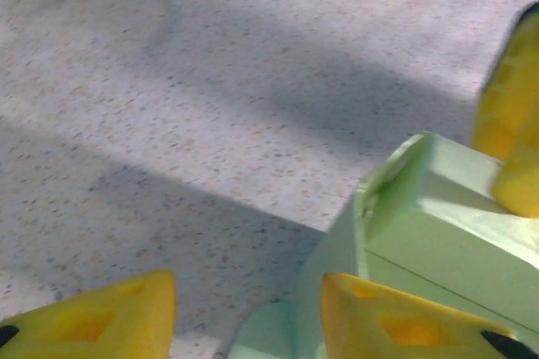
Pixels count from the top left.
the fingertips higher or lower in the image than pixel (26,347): higher
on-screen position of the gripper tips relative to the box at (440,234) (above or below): below
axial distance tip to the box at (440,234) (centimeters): 3.4
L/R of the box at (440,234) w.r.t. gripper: right
